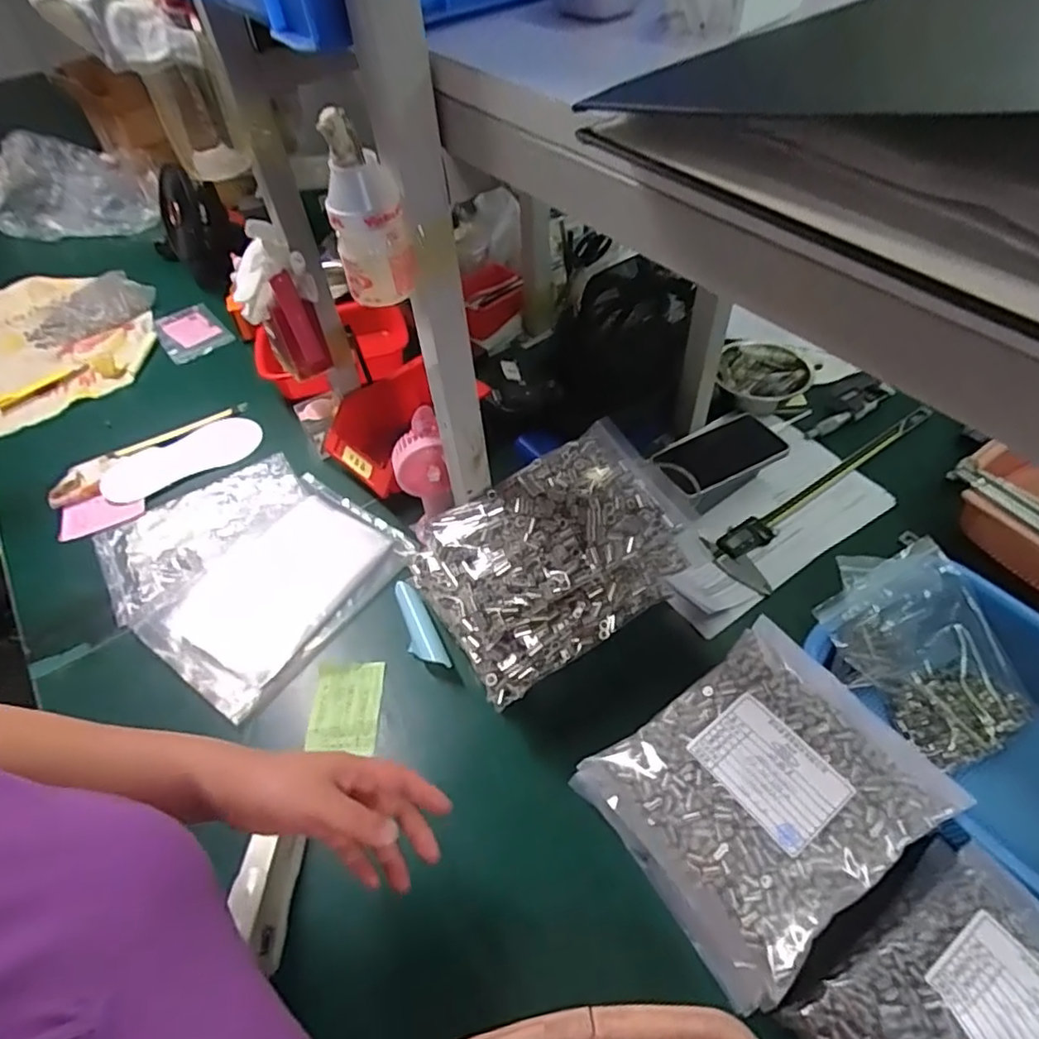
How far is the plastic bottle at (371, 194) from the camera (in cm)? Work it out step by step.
Edge pixels: (338, 106), (382, 307)
Real size ≈ 12.8 cm
Size in pixels = sqrt((382 - 338)^2 + (307 - 106)^2) = 206 px
Focal length ≈ 630 px
Distance = focal length * real size / size in pixels = 630 * 12.8 / 206 = 39.1 cm
